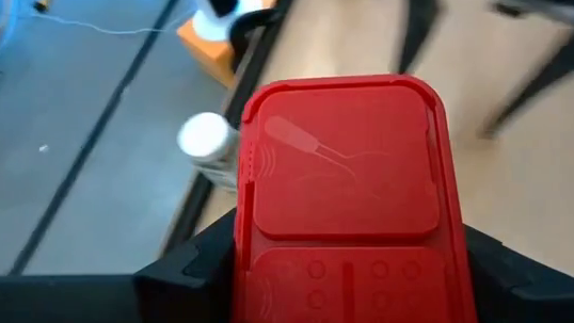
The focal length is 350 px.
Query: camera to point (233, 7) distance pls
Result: That's 141 cm.
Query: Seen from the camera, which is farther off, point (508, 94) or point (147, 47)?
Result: It would be point (147, 47).
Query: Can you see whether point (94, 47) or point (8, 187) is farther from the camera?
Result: It would be point (94, 47).
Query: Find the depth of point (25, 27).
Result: 252 cm, roughly.
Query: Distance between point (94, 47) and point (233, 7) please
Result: About 127 cm apart.
